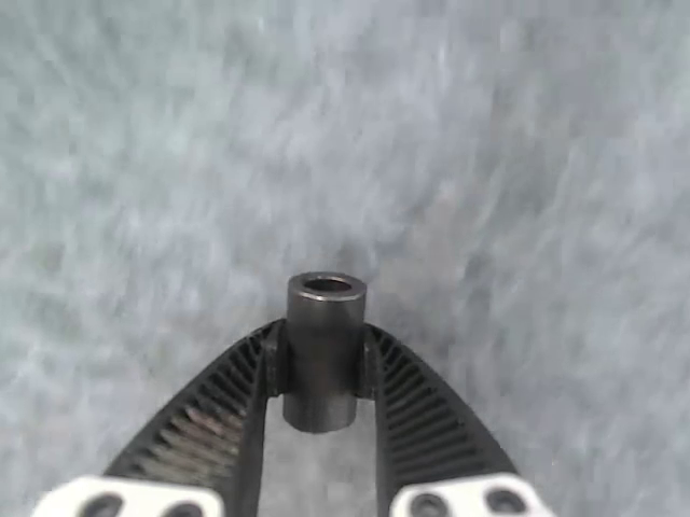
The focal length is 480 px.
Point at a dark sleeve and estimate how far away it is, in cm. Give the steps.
Position in the image: (323, 349)
Edges: (319, 432), (328, 271)
Span in the image = √((328 - 319)² + (432 - 271)²) = 161 px
Physical span ≈ 3.8 cm
Depth = focal length × physical span / span in the image = 480 × 3.8 / 161 = 11.3 cm
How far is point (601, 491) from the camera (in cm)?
14.9
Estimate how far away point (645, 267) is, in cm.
14.6
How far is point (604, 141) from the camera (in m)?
0.14
